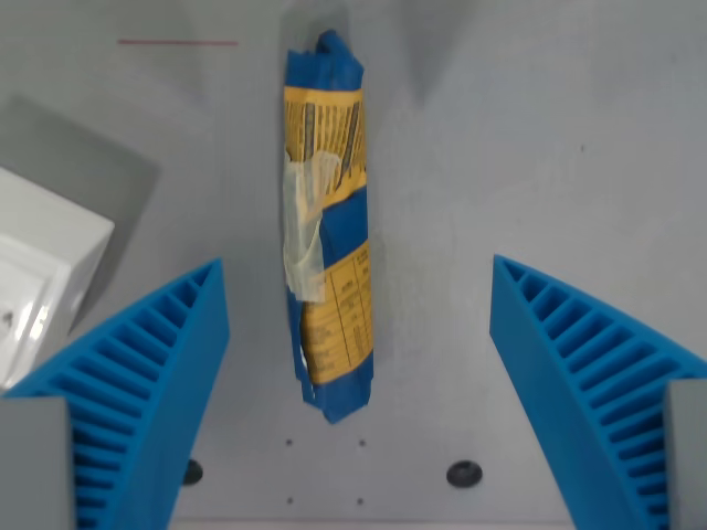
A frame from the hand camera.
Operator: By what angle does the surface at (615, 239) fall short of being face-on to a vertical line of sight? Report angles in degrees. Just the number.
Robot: 0
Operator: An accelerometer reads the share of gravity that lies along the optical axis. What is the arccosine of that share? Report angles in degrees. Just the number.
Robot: 24
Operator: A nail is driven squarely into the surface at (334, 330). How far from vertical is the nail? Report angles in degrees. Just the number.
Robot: 32
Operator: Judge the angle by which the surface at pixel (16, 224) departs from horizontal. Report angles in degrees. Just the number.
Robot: 88
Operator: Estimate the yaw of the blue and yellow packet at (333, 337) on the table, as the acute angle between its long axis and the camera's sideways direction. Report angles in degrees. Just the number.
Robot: 88
